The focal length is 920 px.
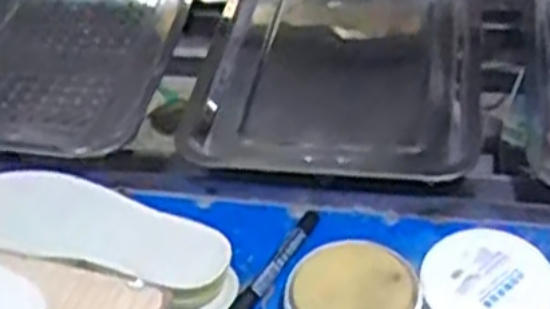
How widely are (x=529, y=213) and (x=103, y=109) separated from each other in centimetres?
42.6

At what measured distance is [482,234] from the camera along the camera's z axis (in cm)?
76.6

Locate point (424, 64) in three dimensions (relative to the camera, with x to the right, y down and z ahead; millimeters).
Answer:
(199, -119, 1216)

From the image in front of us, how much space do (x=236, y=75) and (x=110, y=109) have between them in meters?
0.15

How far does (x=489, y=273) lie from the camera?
2.456 feet

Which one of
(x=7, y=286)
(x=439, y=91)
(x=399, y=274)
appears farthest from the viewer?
(x=439, y=91)

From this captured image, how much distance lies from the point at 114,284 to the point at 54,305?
4.8 cm

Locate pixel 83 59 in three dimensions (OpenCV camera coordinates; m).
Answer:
(-0.214, -0.106, 1.023)

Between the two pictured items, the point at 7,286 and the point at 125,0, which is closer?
the point at 7,286

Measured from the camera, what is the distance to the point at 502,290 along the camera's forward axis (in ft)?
2.41

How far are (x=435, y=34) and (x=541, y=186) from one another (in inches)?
15.54

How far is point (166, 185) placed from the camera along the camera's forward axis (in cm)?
86.1

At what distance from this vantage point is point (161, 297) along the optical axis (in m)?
0.71

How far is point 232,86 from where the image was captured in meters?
1.00

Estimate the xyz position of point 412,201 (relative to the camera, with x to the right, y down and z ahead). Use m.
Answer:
(0.126, 0.043, 0.838)

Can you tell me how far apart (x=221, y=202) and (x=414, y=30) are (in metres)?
0.43

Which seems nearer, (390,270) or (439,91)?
(390,270)

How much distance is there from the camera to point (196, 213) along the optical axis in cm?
84.3

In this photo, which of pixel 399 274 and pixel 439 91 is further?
pixel 439 91

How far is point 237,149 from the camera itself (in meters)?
0.88

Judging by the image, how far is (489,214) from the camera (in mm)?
833

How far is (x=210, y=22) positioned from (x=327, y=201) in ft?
1.11

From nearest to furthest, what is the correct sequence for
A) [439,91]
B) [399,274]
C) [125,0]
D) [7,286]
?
[7,286]
[399,274]
[125,0]
[439,91]
